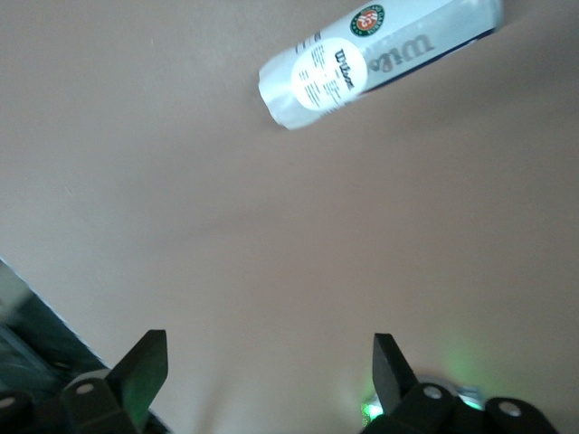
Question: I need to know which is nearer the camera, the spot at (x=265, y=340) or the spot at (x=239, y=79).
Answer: the spot at (x=239, y=79)

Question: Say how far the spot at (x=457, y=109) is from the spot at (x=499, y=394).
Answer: 49.6 cm

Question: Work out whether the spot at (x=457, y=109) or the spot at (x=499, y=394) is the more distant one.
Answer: the spot at (x=499, y=394)

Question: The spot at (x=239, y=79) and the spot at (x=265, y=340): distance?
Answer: 44.8 cm

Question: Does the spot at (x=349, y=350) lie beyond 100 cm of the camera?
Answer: no

